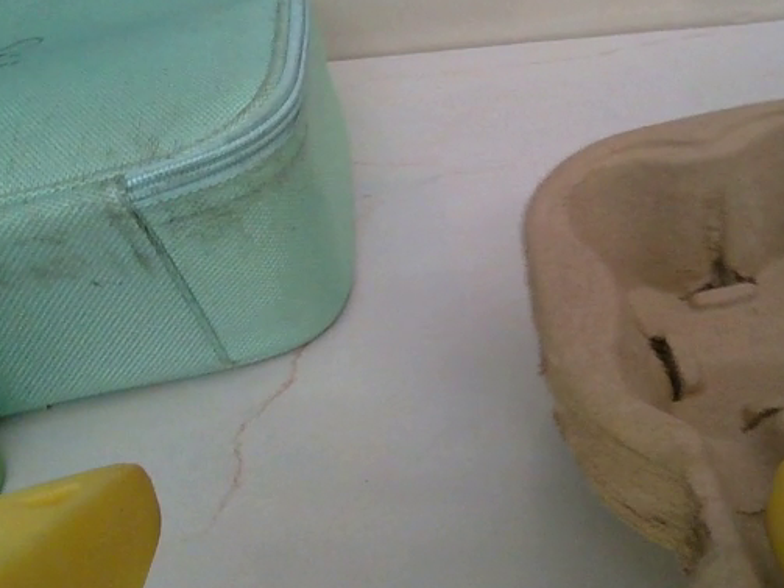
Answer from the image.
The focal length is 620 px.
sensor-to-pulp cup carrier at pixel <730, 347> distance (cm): 17
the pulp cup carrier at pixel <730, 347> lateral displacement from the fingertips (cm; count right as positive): 7
